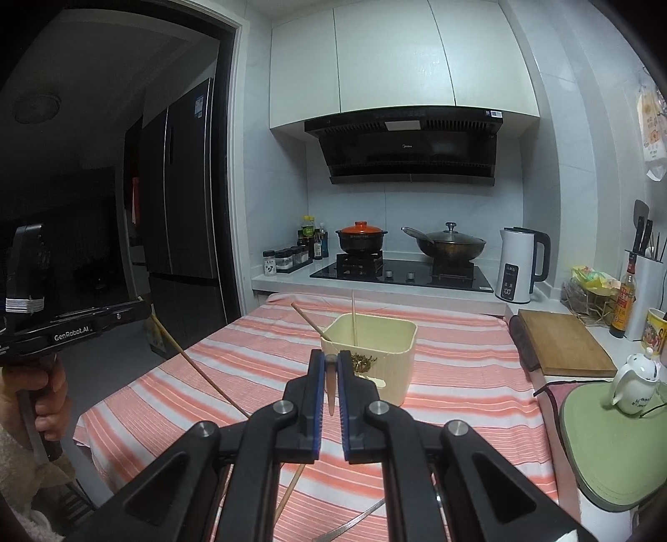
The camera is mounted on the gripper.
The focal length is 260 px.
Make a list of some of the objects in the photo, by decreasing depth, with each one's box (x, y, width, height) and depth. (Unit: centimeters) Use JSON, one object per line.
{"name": "sauce bottle", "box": [313, 229, 10, 31], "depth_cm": 145.9}
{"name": "black gas stove", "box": [310, 252, 183, 40], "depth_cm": 113.6}
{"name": "black pot", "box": [336, 222, 51, 34], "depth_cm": 112.7}
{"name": "black range hood", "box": [304, 106, 199, 80], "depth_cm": 97.9}
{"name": "white electric kettle", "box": [495, 227, 56, 77], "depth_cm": 66.6}
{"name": "cream plastic container", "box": [321, 314, 96, 92], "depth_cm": 51.3}

